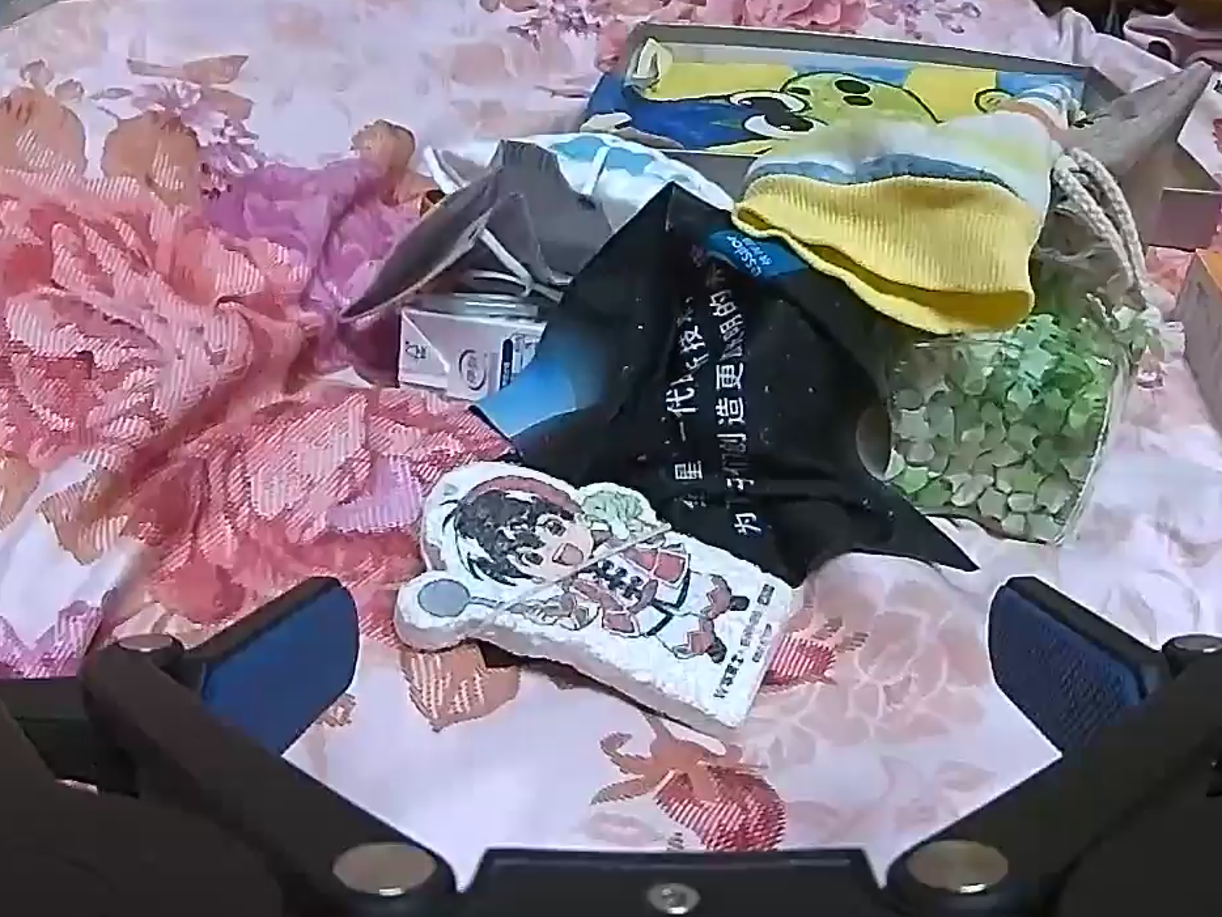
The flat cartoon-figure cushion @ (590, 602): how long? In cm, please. 9.5 centimetres.
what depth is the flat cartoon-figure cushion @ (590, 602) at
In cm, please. 23.5 centimetres.
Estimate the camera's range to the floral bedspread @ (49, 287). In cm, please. 26.3 centimetres.
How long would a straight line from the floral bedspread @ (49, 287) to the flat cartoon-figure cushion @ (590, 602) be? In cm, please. 19.6 centimetres.
